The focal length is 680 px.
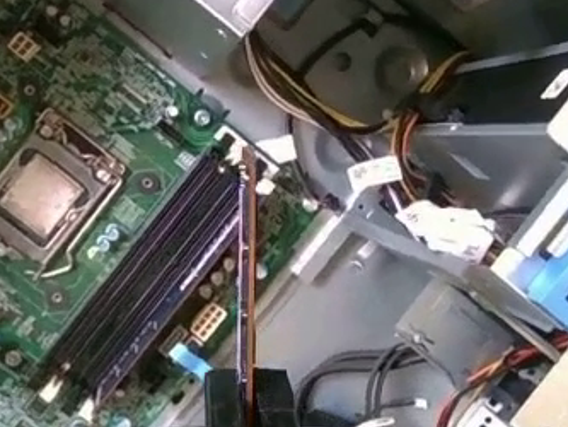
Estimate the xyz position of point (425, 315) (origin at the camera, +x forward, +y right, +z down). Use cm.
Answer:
(33.3, 6.6, 4.8)

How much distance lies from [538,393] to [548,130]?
0.278ft

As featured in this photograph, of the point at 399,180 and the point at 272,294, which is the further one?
the point at 272,294

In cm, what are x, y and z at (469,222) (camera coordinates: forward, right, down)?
(25.1, 6.5, 0.3)

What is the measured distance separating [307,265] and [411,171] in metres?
0.073

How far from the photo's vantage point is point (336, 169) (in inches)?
14.59

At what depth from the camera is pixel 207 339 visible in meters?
0.345

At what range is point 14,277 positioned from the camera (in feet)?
1.081

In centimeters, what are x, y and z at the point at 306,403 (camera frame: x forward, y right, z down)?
(38.6, 1.1, 10.6)

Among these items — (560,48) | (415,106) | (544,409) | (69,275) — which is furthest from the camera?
(69,275)

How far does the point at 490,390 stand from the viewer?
0.346m

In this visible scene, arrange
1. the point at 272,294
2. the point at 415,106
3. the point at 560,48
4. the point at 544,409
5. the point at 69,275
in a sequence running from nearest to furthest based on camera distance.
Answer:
the point at 544,409
the point at 560,48
the point at 415,106
the point at 69,275
the point at 272,294

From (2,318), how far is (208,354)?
108 mm

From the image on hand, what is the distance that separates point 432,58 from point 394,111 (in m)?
0.053

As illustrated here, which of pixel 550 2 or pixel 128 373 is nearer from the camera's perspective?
pixel 550 2

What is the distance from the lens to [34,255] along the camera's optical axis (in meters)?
0.326

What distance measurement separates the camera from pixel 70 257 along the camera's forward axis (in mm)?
333

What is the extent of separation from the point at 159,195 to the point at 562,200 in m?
0.192

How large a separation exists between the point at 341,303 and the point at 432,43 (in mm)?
149

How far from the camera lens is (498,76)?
0.285m

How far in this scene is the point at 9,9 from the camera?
1.031ft

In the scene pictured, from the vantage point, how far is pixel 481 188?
330 mm

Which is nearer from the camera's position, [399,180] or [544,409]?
[544,409]
